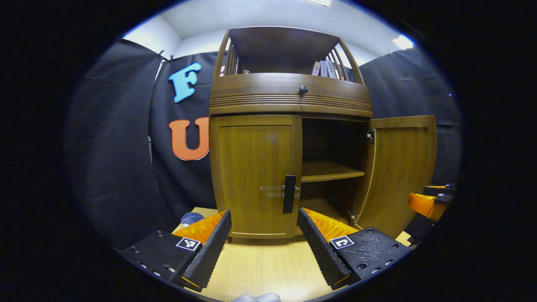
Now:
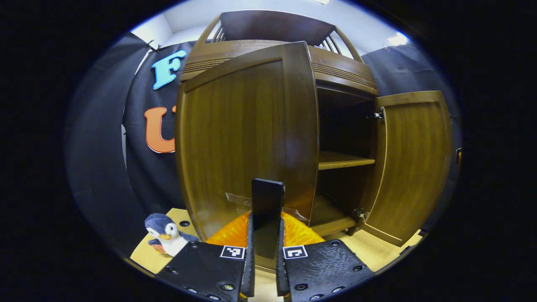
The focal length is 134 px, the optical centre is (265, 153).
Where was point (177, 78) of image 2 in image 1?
[196, 93]
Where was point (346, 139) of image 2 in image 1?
[345, 152]
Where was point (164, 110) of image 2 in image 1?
[187, 122]
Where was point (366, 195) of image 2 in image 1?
[357, 200]
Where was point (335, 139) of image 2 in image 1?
[337, 151]
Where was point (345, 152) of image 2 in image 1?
[344, 163]
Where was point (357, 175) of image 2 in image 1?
[351, 183]
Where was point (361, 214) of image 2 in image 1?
[353, 216]
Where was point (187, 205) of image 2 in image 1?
[217, 206]
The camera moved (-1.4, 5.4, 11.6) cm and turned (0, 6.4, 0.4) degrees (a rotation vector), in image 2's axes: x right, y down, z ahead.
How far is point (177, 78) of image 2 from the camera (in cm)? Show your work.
In image 1: (196, 93)
Lens distortion: too large to triangulate
Depth by eye ≈ 53.6 cm
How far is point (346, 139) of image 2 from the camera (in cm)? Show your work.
In image 1: (345, 152)
Lens distortion: too large to triangulate
Depth by eye ≈ 44.8 cm
